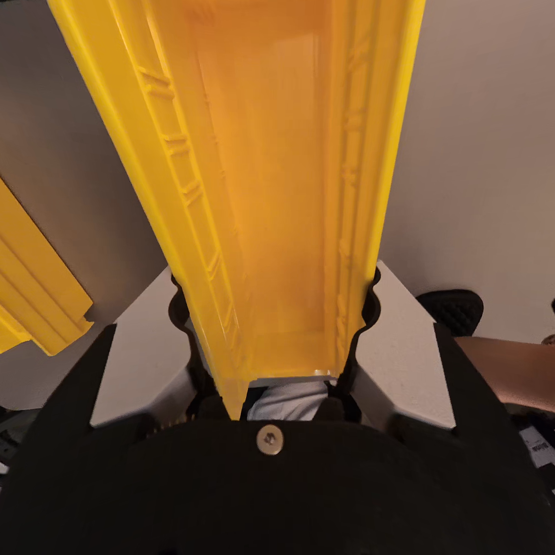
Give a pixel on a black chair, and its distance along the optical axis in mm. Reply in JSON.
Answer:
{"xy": [447, 309], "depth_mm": 371}

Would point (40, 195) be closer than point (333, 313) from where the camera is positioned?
No

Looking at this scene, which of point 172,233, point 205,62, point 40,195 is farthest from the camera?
point 40,195

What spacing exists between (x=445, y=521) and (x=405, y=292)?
7.4 cm

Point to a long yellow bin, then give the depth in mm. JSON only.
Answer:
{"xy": [270, 180], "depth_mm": 189}

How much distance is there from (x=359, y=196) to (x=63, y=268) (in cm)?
39.8

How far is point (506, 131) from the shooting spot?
0.255 m

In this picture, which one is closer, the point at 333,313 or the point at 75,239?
the point at 333,313

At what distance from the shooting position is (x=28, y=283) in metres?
0.272

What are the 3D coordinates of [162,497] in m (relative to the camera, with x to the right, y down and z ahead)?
(-0.021, 0.040, 0.043)

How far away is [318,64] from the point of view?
0.490 feet

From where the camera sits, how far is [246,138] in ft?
0.573

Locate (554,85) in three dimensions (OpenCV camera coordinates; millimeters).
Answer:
(279, -194, 234)

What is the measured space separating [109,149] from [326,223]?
251 millimetres

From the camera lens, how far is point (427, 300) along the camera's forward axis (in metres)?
0.365

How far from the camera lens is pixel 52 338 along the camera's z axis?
288mm

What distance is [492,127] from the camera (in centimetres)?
25.3

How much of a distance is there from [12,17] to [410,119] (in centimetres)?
37.6

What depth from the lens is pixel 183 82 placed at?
0.125m
